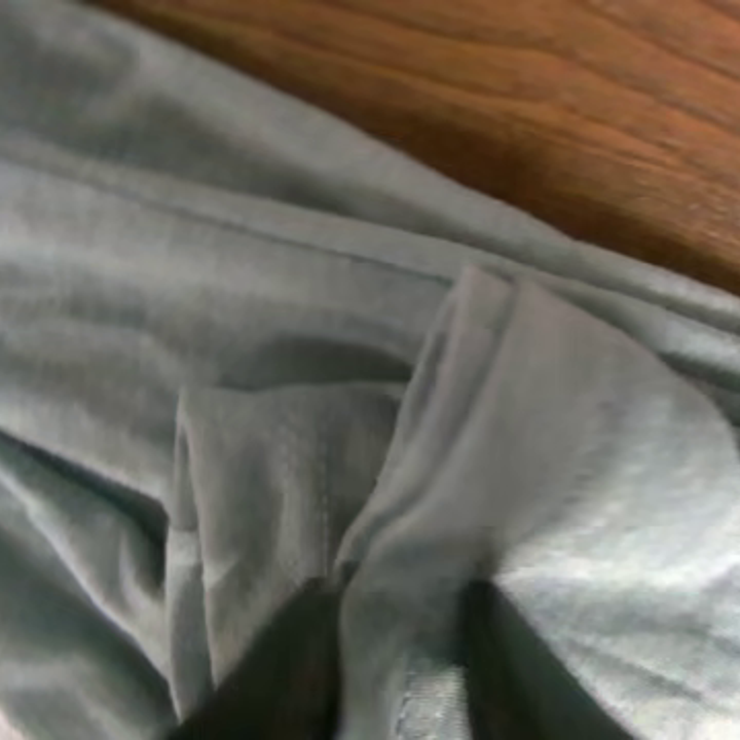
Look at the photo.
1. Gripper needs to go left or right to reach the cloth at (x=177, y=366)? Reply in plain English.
Going by the photo, left.
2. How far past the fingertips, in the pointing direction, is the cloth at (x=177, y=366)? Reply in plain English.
0.026 metres or so.
